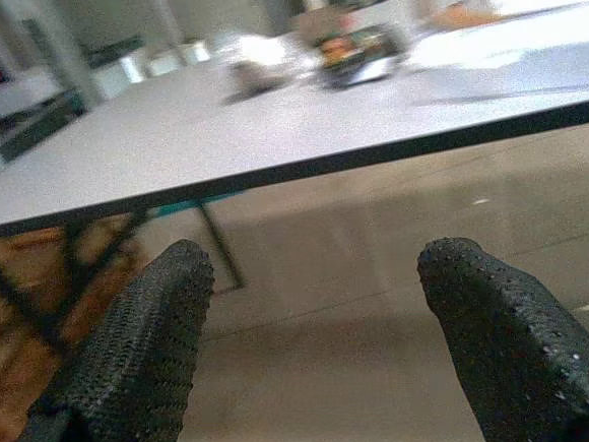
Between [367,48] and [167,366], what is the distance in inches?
16.71

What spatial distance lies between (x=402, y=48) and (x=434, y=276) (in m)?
0.39

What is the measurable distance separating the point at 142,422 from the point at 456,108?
0.30 m

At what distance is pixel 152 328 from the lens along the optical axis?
0.07 meters

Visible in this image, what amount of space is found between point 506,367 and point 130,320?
0.06 meters

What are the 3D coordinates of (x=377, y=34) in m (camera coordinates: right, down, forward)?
(0.086, -0.195, 0.435)

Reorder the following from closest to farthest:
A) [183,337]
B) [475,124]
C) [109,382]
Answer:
[109,382] → [183,337] → [475,124]

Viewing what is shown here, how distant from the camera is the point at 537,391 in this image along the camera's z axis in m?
0.06

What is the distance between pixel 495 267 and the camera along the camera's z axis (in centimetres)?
7.9

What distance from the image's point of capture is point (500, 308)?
0.233 feet

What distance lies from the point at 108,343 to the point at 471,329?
0.217 feet

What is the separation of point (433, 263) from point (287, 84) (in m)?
0.43

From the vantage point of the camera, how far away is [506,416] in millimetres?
69

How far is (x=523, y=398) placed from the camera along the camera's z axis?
0.211 ft

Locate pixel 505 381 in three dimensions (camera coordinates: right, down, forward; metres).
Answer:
(0.035, 0.027, 0.069)

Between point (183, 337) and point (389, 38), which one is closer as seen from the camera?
point (183, 337)

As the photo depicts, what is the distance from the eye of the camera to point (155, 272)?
81 millimetres

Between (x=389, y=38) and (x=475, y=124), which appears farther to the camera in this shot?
(x=389, y=38)

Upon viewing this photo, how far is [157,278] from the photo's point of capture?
0.256 feet

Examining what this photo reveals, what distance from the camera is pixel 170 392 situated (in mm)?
70

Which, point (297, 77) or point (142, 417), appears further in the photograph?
point (297, 77)

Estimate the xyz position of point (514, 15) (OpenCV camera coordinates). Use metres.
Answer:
(0.215, -0.201, 0.408)

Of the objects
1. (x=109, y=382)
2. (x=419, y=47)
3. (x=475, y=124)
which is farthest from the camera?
(x=419, y=47)
